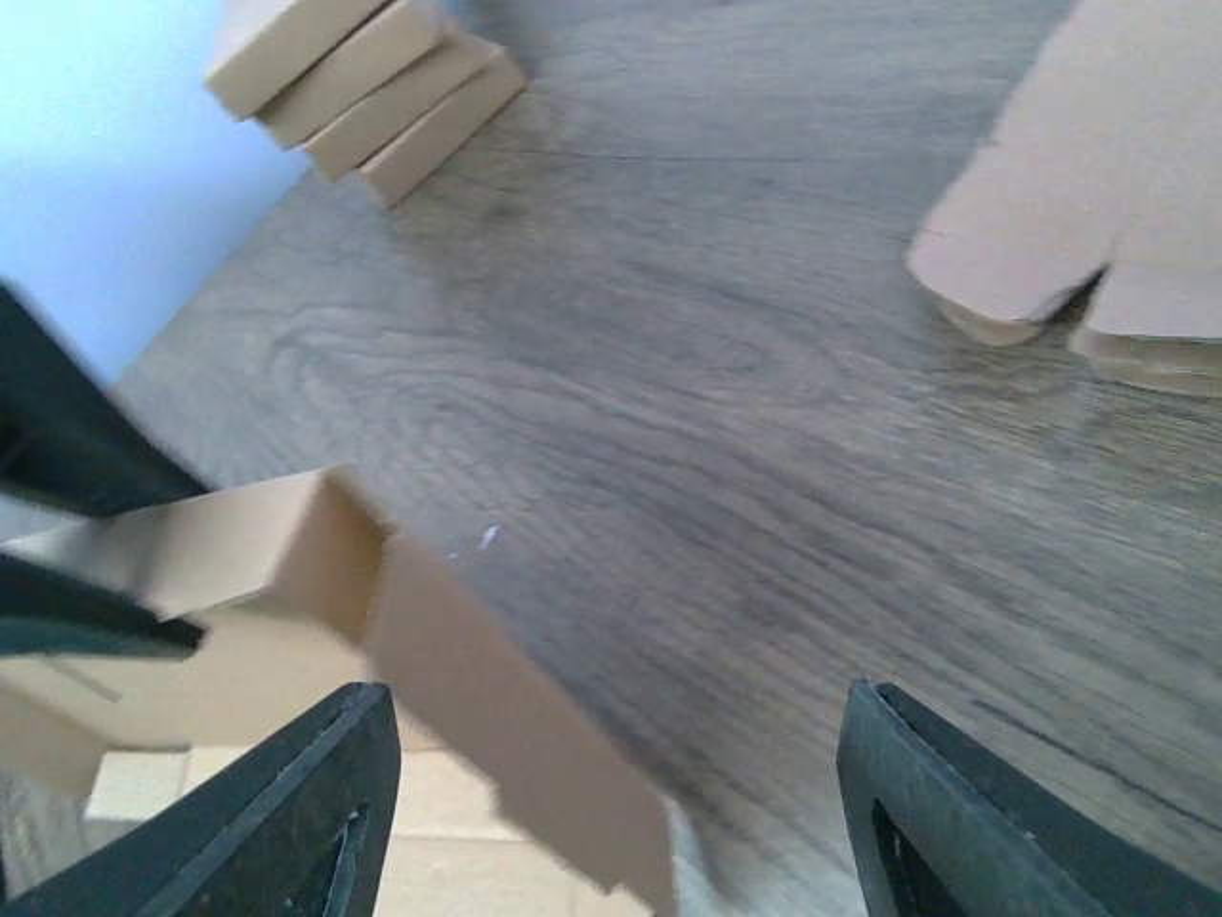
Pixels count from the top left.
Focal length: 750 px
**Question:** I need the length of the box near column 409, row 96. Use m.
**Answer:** about 0.142 metres

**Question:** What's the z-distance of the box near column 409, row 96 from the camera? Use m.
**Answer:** about 0.495 metres

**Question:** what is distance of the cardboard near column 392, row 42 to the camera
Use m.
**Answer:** about 0.464 metres

